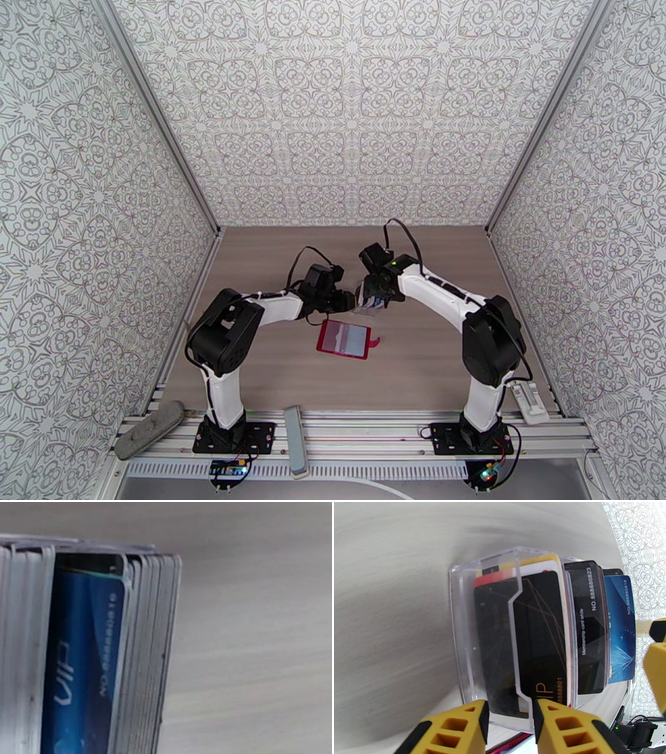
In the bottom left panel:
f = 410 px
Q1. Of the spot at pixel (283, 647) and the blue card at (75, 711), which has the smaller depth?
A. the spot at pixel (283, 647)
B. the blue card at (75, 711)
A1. B

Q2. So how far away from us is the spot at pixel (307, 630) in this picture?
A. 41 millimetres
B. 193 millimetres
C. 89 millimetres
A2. B

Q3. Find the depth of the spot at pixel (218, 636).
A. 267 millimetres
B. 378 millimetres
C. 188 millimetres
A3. C

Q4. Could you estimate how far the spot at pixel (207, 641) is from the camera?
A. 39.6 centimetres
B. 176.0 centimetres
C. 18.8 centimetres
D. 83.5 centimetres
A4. C

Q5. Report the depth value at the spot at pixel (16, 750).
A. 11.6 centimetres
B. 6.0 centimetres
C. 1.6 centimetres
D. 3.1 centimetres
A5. A

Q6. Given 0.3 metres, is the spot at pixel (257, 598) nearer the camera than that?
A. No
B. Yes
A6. B

